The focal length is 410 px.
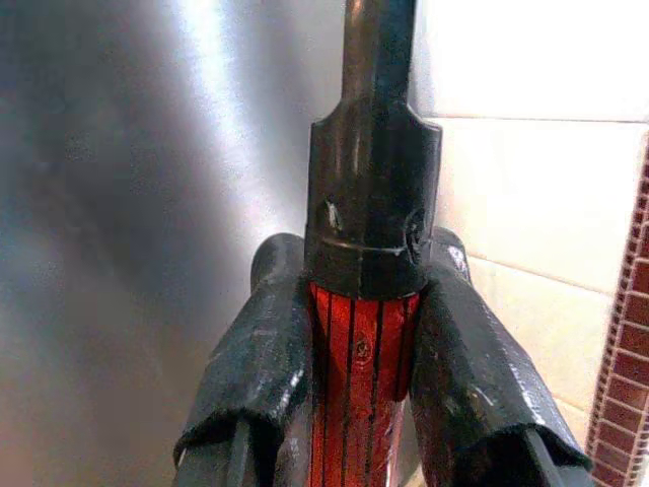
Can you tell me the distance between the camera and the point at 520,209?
0.59m

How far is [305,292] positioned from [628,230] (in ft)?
1.82

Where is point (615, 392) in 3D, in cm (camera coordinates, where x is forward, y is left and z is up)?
(60.9, -42.2, -22.1)

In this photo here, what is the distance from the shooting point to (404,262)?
68mm

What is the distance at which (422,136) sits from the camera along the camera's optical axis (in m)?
0.06

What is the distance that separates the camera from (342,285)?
0.227 feet

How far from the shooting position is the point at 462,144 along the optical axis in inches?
24.20

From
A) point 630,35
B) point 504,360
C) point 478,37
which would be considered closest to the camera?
point 504,360

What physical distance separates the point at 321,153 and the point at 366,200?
0.42 inches

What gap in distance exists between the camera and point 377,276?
6.7 centimetres

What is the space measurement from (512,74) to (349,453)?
547 millimetres

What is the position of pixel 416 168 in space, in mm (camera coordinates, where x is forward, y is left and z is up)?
(64, -14, 11)

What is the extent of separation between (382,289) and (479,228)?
640 millimetres

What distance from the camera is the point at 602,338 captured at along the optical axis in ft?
1.92

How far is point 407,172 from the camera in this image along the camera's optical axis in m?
0.06

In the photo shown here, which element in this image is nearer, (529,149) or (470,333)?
(470,333)

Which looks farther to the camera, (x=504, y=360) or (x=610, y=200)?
(x=610, y=200)

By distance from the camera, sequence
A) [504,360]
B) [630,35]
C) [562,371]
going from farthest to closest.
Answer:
[562,371] > [630,35] > [504,360]

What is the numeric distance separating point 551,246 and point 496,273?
0.377 ft

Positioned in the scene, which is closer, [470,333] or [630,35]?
[470,333]

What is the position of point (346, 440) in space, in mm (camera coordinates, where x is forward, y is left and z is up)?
(85, -4, -41)

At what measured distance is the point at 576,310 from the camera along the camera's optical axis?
0.60 m
